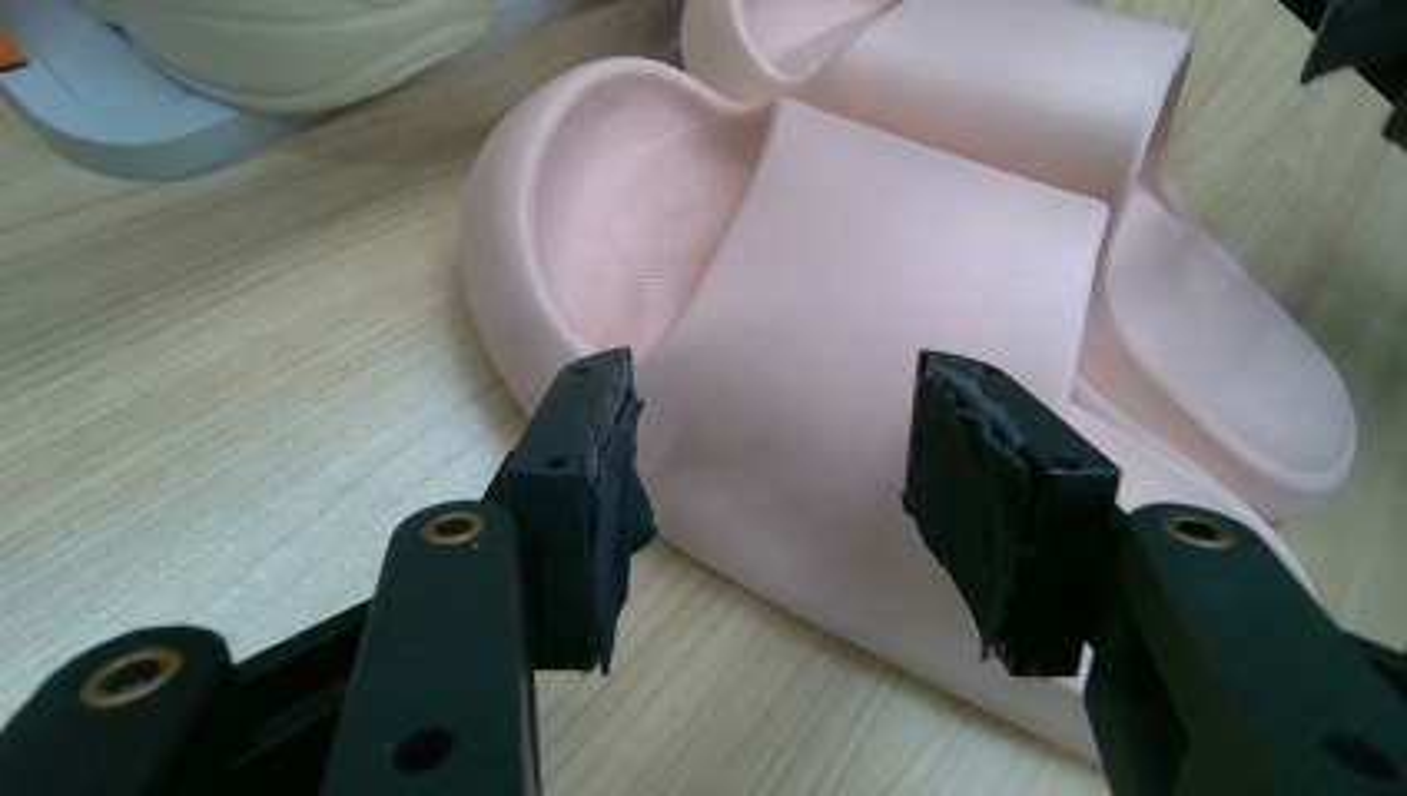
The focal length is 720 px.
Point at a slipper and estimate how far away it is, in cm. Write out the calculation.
Location: (758, 240)
Edges: (773, 597), (992, 169)
Size in the image = √((992 - 773)² + (597 - 169)²) = 481 px
Real size ≈ 11.2 cm
Distance from the camera = focal length · real size / size in the image = 720 · 11.2 / 481 = 16.8 cm
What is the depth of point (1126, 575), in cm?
7.0
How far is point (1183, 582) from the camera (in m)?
0.063
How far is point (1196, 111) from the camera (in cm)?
34.5
